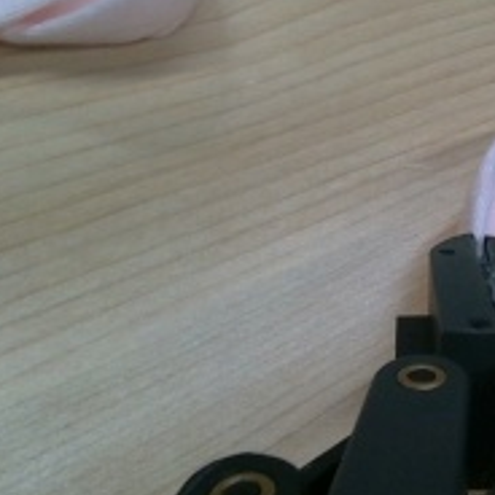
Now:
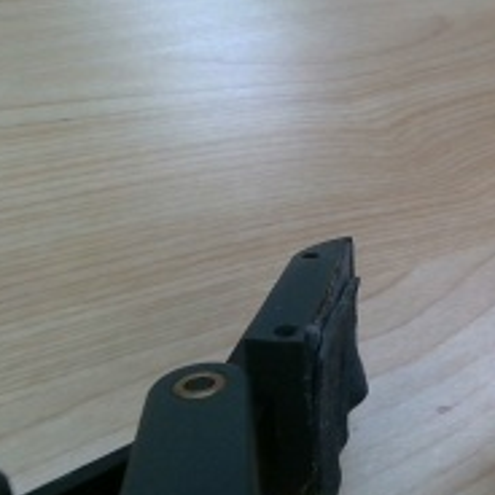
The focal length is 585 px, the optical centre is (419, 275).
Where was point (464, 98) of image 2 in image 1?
out of view
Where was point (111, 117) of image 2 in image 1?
out of view
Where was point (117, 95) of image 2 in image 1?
out of view
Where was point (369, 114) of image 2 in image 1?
out of view
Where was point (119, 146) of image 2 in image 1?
out of view
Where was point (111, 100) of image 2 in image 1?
out of view
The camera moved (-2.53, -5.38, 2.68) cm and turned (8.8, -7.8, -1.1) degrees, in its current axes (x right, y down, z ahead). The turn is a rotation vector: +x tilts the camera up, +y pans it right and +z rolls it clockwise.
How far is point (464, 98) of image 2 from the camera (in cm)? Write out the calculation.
In image 1: out of view, so can't triangulate
Depth by eye ≈ 18.7 cm
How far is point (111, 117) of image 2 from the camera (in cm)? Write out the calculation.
In image 1: out of view, so can't triangulate
Depth by eye ≈ 15.3 cm
